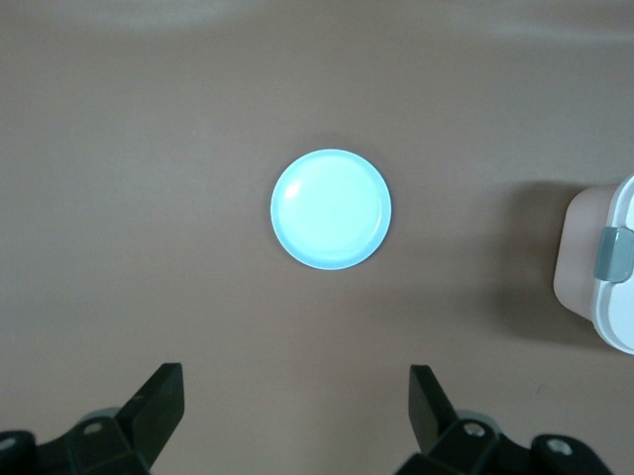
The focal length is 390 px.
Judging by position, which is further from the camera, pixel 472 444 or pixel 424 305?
pixel 424 305

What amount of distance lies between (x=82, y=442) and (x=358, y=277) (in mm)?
533

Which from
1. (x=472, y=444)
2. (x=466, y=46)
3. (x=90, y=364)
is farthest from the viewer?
(x=90, y=364)

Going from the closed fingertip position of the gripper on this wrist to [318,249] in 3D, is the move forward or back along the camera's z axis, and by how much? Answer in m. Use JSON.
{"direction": "forward", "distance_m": 0.447}

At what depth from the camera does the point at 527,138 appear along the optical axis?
593 millimetres

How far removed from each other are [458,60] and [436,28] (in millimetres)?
60

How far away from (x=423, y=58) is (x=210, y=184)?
0.38 meters

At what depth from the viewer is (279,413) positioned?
64.0cm

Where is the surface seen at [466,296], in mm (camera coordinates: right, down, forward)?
(235, 88, 616)

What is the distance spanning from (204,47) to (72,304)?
46.9cm

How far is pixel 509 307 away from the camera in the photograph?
616 mm

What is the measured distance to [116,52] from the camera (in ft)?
1.95

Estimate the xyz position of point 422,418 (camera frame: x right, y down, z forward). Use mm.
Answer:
(35, 61, 131)

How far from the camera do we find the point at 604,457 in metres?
0.63

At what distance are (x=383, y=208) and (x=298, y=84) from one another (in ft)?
0.77

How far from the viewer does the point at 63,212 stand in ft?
2.03

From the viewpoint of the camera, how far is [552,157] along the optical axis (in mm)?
595

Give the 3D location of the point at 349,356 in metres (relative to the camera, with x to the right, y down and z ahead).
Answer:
(0.048, 0.189, 0.629)

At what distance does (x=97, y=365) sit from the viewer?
0.64 m

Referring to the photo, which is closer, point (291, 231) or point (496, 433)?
point (496, 433)

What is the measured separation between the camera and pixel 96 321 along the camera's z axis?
0.63m

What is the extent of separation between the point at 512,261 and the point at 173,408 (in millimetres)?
592

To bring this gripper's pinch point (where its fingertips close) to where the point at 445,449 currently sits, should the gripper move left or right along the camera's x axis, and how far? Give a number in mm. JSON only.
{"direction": "right", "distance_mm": 42}

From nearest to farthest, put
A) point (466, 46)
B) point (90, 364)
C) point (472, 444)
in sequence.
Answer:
1. point (472, 444)
2. point (466, 46)
3. point (90, 364)

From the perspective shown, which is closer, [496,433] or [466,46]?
[496,433]

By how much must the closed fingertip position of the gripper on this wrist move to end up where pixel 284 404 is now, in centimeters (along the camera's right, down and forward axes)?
(-4.9, 20.9, 47.4)

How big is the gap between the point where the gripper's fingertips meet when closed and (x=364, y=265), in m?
0.46
